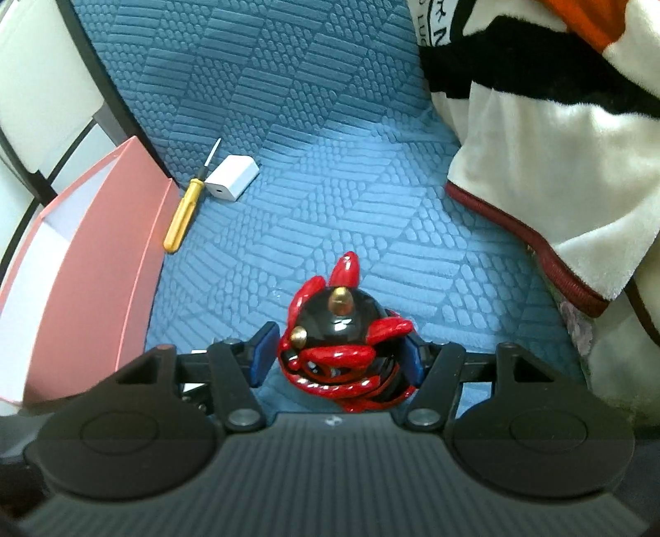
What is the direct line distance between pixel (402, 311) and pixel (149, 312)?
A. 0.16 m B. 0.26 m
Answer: B.
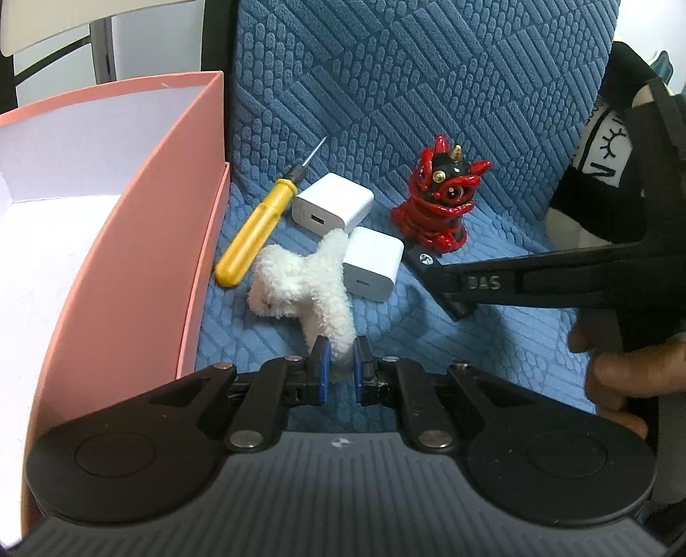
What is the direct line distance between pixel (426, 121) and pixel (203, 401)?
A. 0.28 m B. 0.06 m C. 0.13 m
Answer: A.
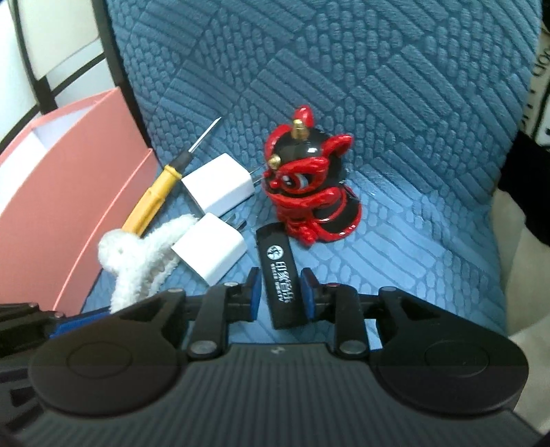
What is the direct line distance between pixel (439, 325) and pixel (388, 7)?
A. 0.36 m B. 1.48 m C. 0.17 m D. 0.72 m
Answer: C.
